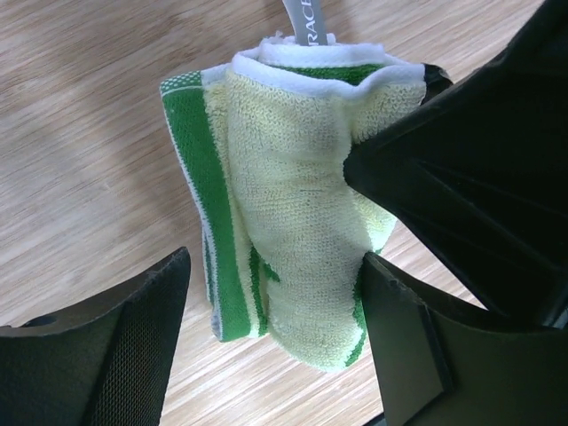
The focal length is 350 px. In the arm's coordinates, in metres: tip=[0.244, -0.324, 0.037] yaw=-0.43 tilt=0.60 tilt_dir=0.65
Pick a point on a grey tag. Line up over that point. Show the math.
Grey tag: at (304, 12)
Spot straight below the gripper: (276, 257)
Error right in the image: about 0.010 m
Error up in the image: about 0.093 m
Image right, in the arm's axes = (cos(yaw), sin(yaw)) = (cos(-0.43), sin(-0.43)) = (0.909, -0.417)
Image up, in the arm's axes = (-sin(yaw), cos(yaw)) = (0.417, 0.909)
Move = error right * image right + error up * image up = 0.010 * (0.909, -0.417) + 0.093 * (0.417, 0.909) = (0.048, 0.080) m
New position = tip + move = (0.244, -0.324) + (0.048, 0.080) = (0.292, -0.244) m
Distance to move = sqrt(0.048^2 + 0.080^2) = 0.093 m
Already lined up (within 0.02 m)? 0.093 >= 0.02, so no
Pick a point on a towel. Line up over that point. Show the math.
Towel: at (264, 124)
Spot straight below the gripper: (276, 257)
Error right in the image: about -0.010 m
Error up in the image: about 0.057 m
Image right, in the arm's axes = (cos(yaw), sin(yaw)) = (cos(-0.43), sin(-0.43)) = (0.909, -0.417)
Image up, in the arm's axes = (-sin(yaw), cos(yaw)) = (0.417, 0.909)
Move = error right * image right + error up * image up = -0.010 * (0.909, -0.417) + 0.057 * (0.417, 0.909) = (0.015, 0.056) m
New position = tip + move = (0.244, -0.324) + (0.015, 0.056) = (0.259, -0.268) m
Distance to move = sqrt(0.015^2 + 0.056^2) = 0.058 m
Already lined up (within 0.02 m)? 0.058 >= 0.02, so no
